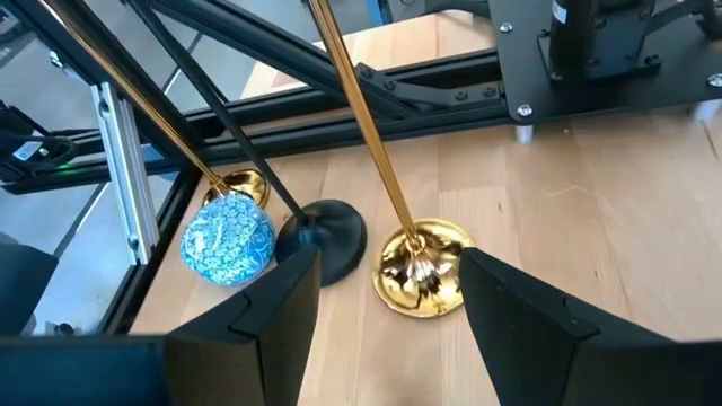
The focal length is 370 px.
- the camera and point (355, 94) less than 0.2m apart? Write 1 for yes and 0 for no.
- 1
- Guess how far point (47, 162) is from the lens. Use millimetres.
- Around 433mm
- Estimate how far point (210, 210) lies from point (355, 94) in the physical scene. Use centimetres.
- Around 18.0cm
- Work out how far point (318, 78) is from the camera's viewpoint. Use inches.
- Around 10.5in
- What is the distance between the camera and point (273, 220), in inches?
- Around 11.6in
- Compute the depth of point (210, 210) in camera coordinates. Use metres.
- Around 0.264m
